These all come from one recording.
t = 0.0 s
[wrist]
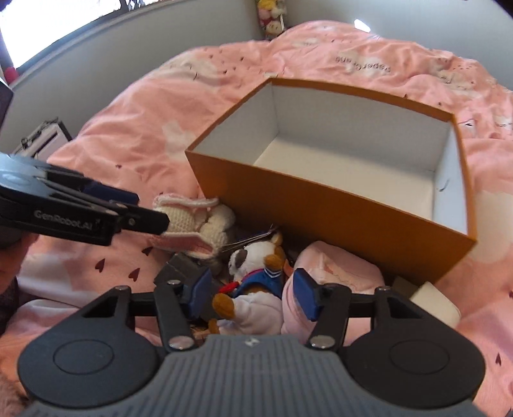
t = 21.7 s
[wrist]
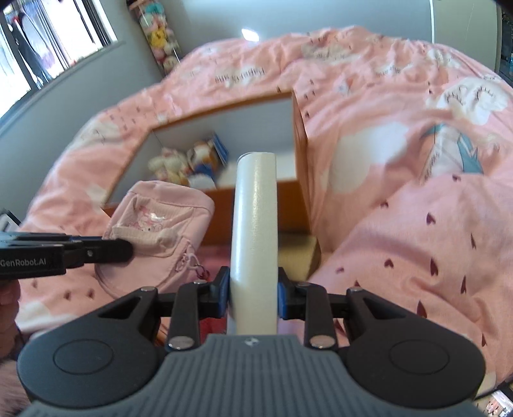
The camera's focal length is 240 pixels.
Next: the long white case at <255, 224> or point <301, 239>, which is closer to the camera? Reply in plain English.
Looking at the long white case at <255, 224> and point <301, 239>, the camera sits closer to the long white case at <255, 224>.
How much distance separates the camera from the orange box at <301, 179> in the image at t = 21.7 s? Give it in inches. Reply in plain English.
The camera depth at the orange box at <301, 179> in the image at t = 21.7 s is 10.2 in.
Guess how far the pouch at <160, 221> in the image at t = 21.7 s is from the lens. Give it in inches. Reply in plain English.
Measured from the camera, the pouch at <160, 221> in the image at t = 21.7 s is 7.6 in away.
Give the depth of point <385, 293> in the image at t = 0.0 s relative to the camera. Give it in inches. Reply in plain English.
From where the picture was taken, point <385, 293> in the image at t = 0.0 s is about 3.2 in away.
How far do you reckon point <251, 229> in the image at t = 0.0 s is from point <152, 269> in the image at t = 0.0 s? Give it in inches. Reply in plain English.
The distance separating point <251, 229> in the image at t = 0.0 s and point <152, 269> in the image at t = 0.0 s is roughly 5.1 in.
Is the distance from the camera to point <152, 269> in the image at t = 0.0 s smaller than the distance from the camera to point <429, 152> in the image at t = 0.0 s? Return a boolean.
true
